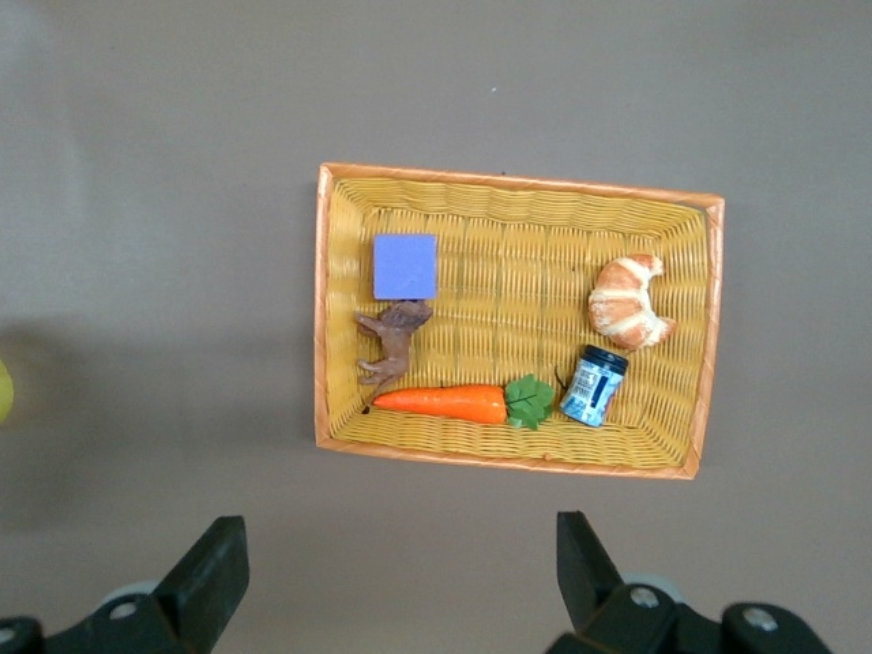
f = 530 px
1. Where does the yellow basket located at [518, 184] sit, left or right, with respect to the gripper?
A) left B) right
B)
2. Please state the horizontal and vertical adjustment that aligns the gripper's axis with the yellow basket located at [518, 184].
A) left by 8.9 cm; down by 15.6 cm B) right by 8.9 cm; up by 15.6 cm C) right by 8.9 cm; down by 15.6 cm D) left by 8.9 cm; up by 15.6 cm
B)
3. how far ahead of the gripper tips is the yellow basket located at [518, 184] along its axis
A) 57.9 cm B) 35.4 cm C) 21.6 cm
B)
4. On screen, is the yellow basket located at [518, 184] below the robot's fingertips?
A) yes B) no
B)
